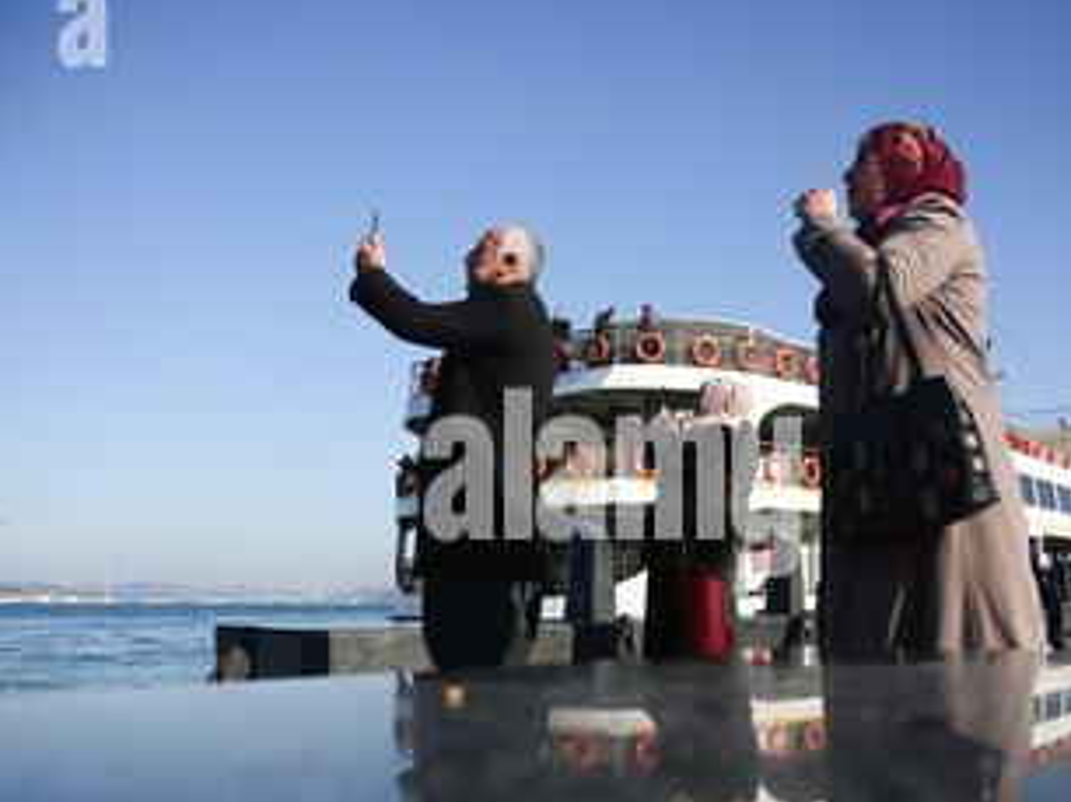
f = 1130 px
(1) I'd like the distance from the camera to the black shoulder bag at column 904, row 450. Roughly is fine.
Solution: 11 feet.
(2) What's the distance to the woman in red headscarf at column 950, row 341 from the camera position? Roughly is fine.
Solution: 12 feet.
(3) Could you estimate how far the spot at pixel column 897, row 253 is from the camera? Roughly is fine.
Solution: 12 feet.
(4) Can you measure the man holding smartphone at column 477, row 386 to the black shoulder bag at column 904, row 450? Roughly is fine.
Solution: 5 feet.
